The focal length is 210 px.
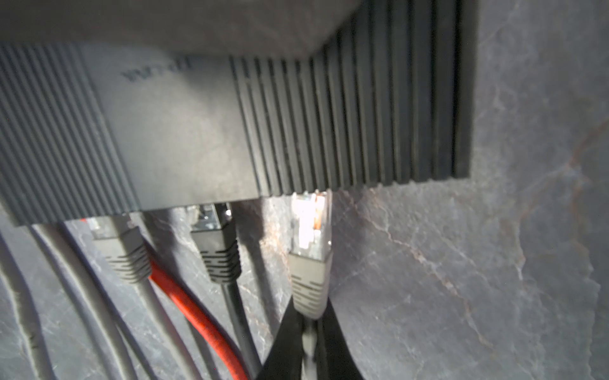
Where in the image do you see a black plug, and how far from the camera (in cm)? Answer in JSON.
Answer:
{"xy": [218, 250], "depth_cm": 7.9}

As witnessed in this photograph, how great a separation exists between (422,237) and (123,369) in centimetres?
17.1

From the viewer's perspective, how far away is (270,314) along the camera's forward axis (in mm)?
104

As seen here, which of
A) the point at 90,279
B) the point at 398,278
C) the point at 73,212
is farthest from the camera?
the point at 90,279

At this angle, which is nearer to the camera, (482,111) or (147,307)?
(482,111)

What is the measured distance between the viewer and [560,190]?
0.071 m

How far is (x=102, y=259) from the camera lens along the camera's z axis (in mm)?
110

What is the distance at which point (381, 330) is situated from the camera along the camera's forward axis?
0.098 metres

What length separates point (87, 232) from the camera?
10.6 cm

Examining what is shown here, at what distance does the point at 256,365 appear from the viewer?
0.328 feet

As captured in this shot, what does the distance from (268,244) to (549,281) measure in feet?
0.358

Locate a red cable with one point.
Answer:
[197,325]

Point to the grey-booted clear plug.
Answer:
(310, 230)

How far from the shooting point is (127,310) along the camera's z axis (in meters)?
0.118

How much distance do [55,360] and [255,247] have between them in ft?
0.573

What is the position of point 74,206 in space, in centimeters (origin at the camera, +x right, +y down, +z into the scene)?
(-6.8, 0.7, 6.3)

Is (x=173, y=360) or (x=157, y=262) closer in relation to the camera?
(x=157, y=262)

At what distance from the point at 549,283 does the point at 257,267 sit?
4.54 inches

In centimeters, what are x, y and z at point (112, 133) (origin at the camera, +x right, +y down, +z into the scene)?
(-5.1, -1.2, 5.6)

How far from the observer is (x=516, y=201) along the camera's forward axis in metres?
0.074
